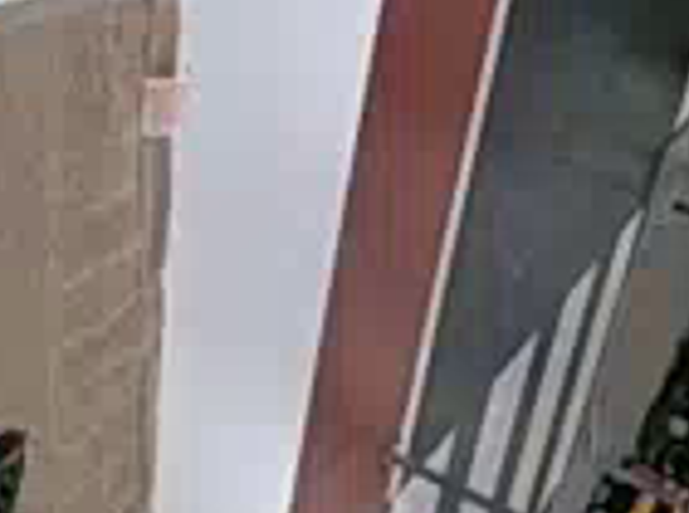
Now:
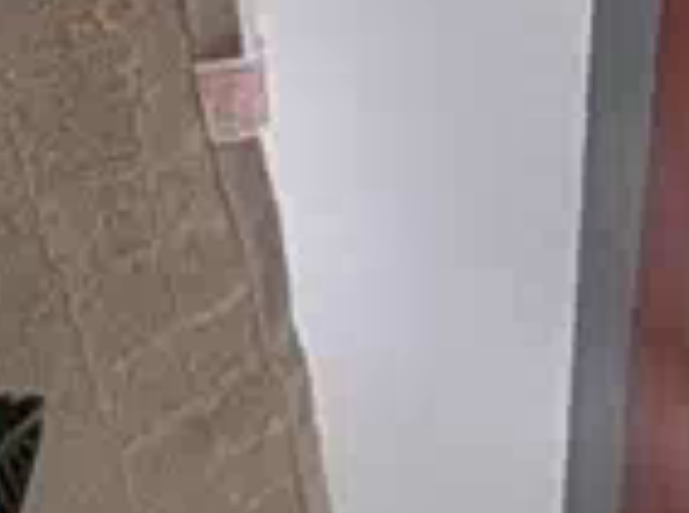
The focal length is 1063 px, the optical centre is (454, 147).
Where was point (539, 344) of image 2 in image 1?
[303, 326]
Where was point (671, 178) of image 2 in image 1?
[344, 243]
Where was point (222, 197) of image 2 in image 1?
[141, 176]
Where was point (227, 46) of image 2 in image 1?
[167, 69]
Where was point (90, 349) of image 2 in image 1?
[50, 273]
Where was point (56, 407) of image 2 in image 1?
[22, 313]
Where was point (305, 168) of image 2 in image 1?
[188, 164]
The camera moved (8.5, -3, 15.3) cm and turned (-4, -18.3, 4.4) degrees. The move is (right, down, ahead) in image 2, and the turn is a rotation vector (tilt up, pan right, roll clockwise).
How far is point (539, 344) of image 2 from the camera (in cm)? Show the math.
Same point in image 1: (303, 326)
Lens distortion: small
Without the rotation = (303, 326) rotated by (4, 18.3, -4.4) degrees = (657, 249)
Disparity in x = 657 − 539 = 118 px
Pixels from centre = 657 − 454 = 203 px
Depth = (focal length × move right − pixels from centre × move ahead) ÷ disparity = (1063 × 8.5 − 203 × 15.3) ÷ 118 = (9035.5 − 3105.9) ÷ 118 = 5929.6 ÷ 118 = 50.3 cm
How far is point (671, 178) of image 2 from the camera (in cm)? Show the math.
Same point in image 1: (344, 243)
Lens distortion: small
Without the rotation = (344, 243) rotated by (4, 18.3, -4.4) degrees = (692, 164)
Disparity in x = 692 − 671 = 21 px
Pixels from centre = 692 − 454 = 238 px
Depth = (focal length × move right − pixels from centre × move ahead) ÷ disparity = (1063 × 8.5 − 238 × 15.3) ÷ 21 = (9035.5 − 3641.4) ÷ 21 = 5394.1 ÷ 21 = 256.9 cm
